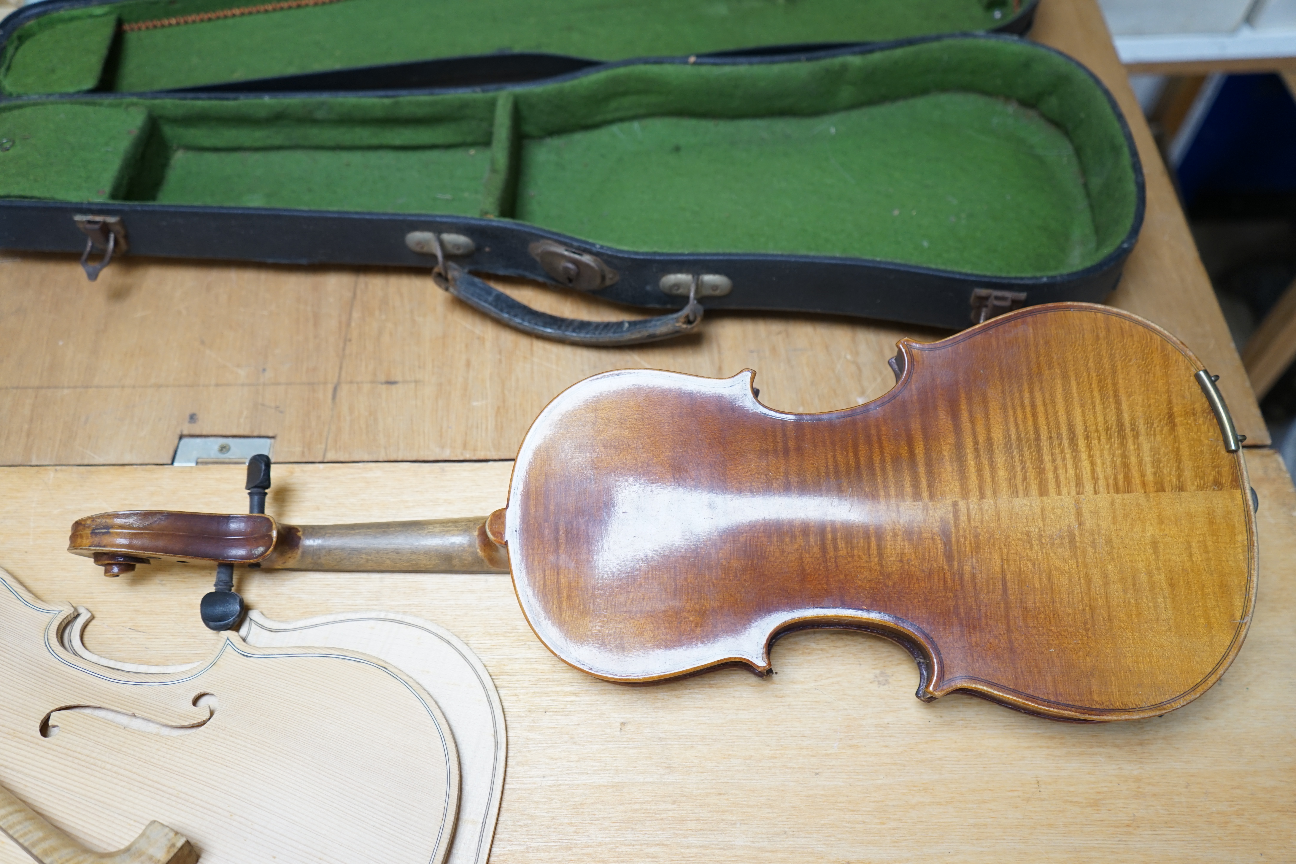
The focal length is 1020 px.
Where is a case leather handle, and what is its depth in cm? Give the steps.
Location: (566, 324)
Edges: (437, 283), (693, 329)
Apparent span = √((693 − 437)² + (329 − 283)²) = 260 px
Real span ≈ 13.8 cm
Depth = focal length × real span ÷ apparent span = 1020 × 13.8 ÷ 260 = 54.1 cm
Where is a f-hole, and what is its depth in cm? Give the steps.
Location: (132, 718)
Edges: (40, 722), (215, 715)
Apparent span = √((215 − 40)² + (722 − 715)²) = 175 px
Real span ≈ 7.7 cm
Depth = focal length × real span ÷ apparent span = 1020 × 7.7 ÷ 175 = 44.9 cm
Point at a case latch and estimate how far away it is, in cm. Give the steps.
Location: (572, 266)
Edges: (526, 248), (612, 283)
Apparent span = √((612 − 526)² + (283 − 248)²) = 93 px
Real span ≈ 4.9 cm
Depth = focal length × real span ÷ apparent span = 1020 × 4.9 ÷ 93 = 53.7 cm
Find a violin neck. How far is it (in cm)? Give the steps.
Location: (390, 547)
Edges: (261, 562), (502, 547)
Apparent span = √((502 − 261)² + (562 − 547)²) = 241 px
Real span ≈ 11.1 cm
Depth = focal length × real span ÷ apparent span = 1020 × 11.1 ÷ 241 = 47.0 cm
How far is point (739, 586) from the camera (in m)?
0.43
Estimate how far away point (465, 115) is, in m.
0.60
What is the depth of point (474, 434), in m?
0.54
